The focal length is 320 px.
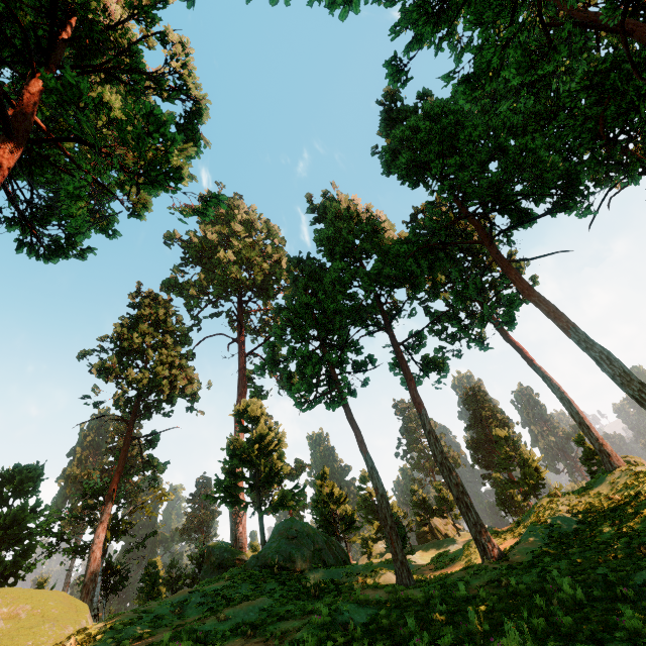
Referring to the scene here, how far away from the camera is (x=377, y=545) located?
48125 mm

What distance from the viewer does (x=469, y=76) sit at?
9.45 metres

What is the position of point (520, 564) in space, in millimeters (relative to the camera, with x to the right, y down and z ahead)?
(7303, 8946, 11953)

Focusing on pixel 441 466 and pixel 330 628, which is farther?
pixel 441 466

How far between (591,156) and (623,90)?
340 centimetres

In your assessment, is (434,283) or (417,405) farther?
(434,283)

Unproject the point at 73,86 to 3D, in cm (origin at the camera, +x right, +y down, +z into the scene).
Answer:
(-659, -624, 852)

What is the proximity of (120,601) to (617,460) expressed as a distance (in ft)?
319

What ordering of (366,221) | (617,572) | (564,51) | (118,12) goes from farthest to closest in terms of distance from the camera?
(366,221) → (118,12) → (617,572) → (564,51)

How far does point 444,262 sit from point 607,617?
59.1 feet

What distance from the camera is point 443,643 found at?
19.7ft

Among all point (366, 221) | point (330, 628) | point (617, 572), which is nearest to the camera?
point (330, 628)

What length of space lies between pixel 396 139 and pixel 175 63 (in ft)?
48.4

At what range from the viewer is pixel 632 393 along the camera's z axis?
11812mm

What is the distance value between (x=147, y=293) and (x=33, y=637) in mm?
28933

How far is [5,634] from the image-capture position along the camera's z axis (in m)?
12.4

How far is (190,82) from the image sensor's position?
39.5ft

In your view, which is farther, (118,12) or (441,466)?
(441,466)

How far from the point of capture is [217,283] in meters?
43.1

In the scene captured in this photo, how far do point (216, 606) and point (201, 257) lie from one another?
41405mm

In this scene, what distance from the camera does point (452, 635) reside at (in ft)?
20.1

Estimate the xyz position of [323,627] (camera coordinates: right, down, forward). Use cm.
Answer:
(1, 790, 838)

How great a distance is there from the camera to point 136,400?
29953 mm
